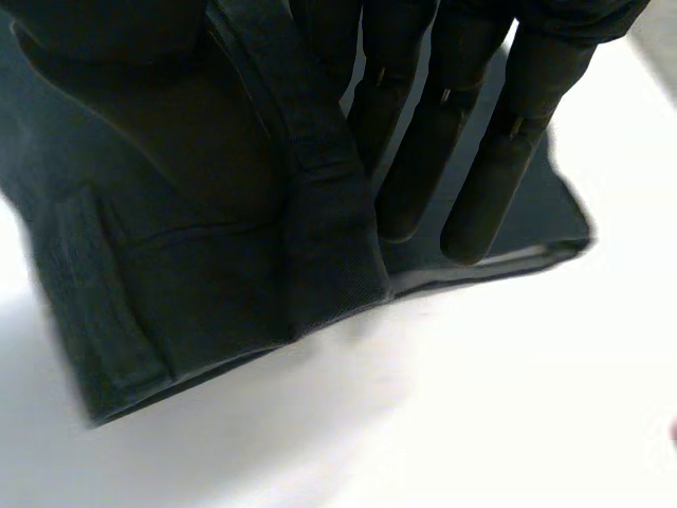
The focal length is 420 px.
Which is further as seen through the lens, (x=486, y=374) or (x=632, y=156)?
(x=632, y=156)

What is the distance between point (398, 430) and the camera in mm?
187

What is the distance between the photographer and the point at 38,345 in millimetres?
142

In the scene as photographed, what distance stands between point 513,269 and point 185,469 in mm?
209

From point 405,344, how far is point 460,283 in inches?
2.17

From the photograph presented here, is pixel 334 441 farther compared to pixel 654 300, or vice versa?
pixel 654 300

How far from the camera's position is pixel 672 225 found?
39.8 centimetres

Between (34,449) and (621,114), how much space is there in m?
0.564

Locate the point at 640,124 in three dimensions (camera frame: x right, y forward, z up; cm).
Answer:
(34.7, 46.8, 14.3)

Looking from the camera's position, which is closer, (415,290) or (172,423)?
(172,423)

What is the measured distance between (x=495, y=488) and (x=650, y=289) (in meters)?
0.236

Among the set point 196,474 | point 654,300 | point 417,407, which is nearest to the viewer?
point 196,474

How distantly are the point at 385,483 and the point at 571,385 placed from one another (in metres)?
0.141

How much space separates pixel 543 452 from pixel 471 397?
0.053m

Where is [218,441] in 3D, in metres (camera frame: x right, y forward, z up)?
(-0.043, 0.154, -0.071)

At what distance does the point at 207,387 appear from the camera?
0.159 meters

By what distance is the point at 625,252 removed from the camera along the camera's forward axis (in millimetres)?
336

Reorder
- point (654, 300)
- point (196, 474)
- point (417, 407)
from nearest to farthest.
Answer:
point (196, 474) → point (417, 407) → point (654, 300)

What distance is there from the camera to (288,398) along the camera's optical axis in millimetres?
171

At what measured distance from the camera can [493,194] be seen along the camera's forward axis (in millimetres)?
117

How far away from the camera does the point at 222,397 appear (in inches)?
6.30

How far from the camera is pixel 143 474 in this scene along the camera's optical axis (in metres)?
0.141

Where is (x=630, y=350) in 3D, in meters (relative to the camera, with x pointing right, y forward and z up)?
(0.206, 0.288, -0.070)
